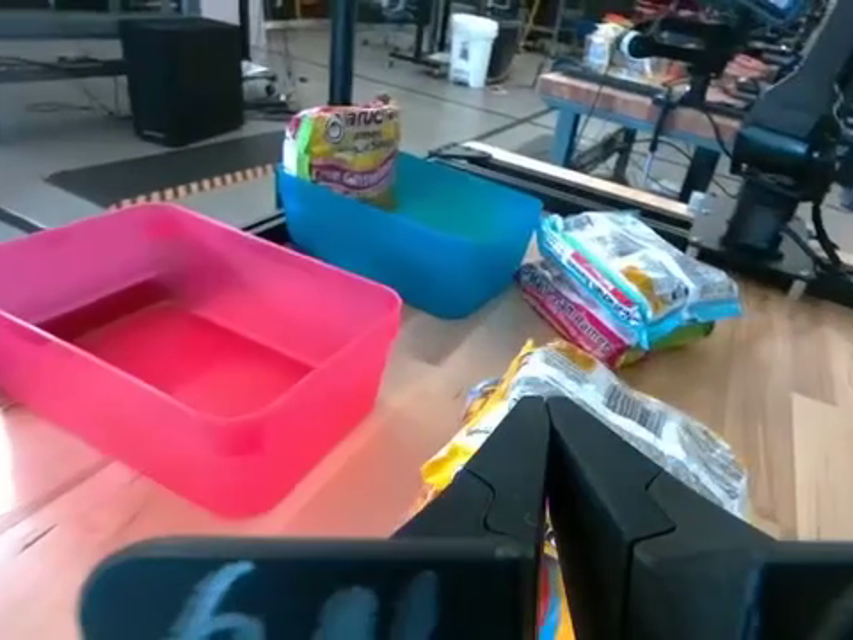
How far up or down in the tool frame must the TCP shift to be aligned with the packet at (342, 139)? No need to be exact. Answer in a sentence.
Shift 0.04 m up.
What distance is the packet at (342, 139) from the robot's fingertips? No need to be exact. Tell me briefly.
0.38 m.
